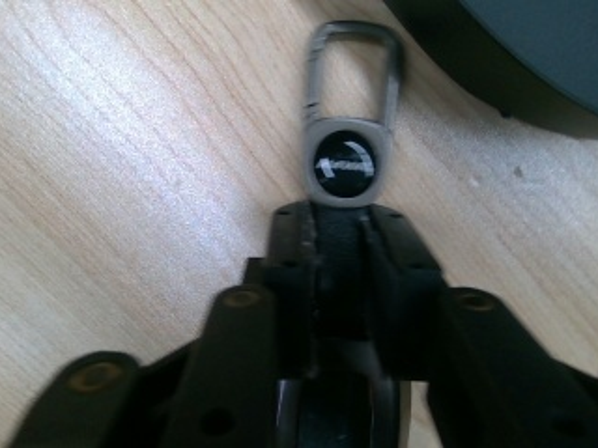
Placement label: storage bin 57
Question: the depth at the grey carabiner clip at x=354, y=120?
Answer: 0.090 m

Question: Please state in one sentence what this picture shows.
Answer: A black robotic gripper is positioned over a light wood-grain surface, with a grey carabiner clip bearing a round black emblem at its fingertips.

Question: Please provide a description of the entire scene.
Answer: The view looks down on a light wood-grain surface with a bright patch of reflected light on the left. A black gripper extends from the bottom edge towards a grey metal clip with a round black emblem. Part of a dark object with a curved edge is visible in the upper right corner.

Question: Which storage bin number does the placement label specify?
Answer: The label specifies storage bin 57.

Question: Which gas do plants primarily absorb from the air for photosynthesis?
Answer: Plants primarily absorb carbon dioxide for photosynthesis.

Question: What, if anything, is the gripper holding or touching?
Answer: The gripper appears to be holding a black strap attached to a grey carabiner clip.

